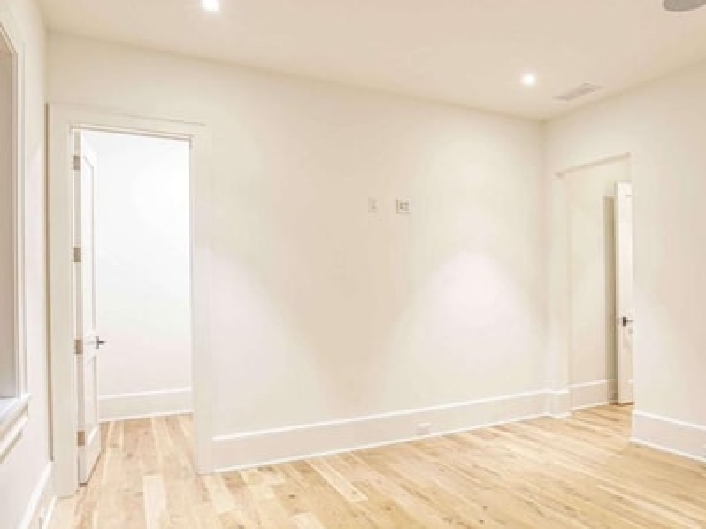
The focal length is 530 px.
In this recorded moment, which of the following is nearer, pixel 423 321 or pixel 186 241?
pixel 423 321

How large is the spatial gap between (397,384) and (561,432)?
5.06ft

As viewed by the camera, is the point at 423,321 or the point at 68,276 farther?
the point at 423,321

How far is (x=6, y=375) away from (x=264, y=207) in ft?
6.57

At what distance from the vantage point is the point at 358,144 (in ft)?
14.6

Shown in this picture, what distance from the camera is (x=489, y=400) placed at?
4838 millimetres

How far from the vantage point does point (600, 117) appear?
4513mm

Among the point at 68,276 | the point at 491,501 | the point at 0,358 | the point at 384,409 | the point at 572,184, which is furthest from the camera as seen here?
the point at 572,184

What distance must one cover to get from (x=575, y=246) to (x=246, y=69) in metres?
3.54

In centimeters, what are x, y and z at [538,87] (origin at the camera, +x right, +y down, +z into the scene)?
(157, -148, 430)

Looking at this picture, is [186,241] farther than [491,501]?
Yes

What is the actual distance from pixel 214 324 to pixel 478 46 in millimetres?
2701

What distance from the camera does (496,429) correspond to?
471 cm

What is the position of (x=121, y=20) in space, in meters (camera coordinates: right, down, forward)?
(-1.39, -1.49, 3.50)

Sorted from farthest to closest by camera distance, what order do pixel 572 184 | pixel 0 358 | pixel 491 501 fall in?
pixel 572 184
pixel 491 501
pixel 0 358

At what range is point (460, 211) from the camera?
15.8 feet

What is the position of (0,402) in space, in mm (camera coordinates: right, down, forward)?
(-1486, 596, 2490)

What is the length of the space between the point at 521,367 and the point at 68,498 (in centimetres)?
374

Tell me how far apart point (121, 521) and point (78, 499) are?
1.72 feet

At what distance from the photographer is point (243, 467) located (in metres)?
3.98

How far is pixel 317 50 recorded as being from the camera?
378cm

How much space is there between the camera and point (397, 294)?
4539 millimetres

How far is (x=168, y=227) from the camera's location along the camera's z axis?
603 centimetres
